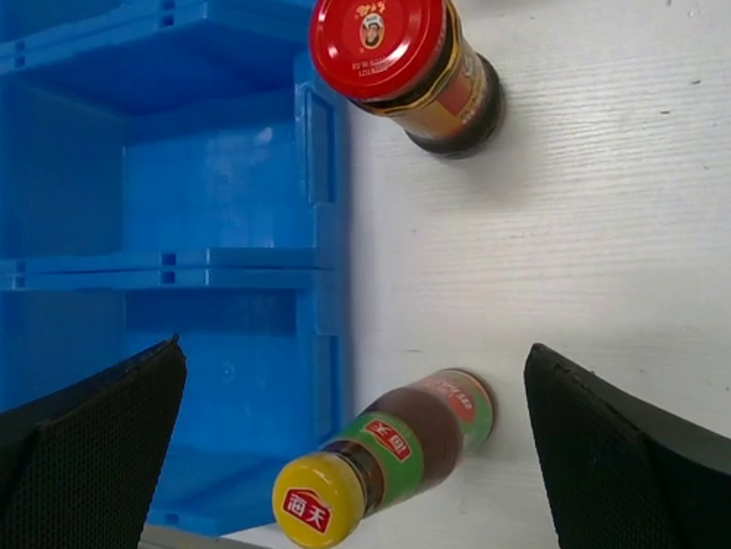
In this photo, of the yellow-capped bottle at column 385, row 457 and the surface at column 47, row 215, the more distant one is the surface at column 47, row 215.
Seen from the camera, the surface at column 101, row 289 lies at a depth of 14.5 inches.
Between the surface at column 334, row 456 and the surface at column 613, row 152, the one lying at greater depth is the surface at column 613, row 152.
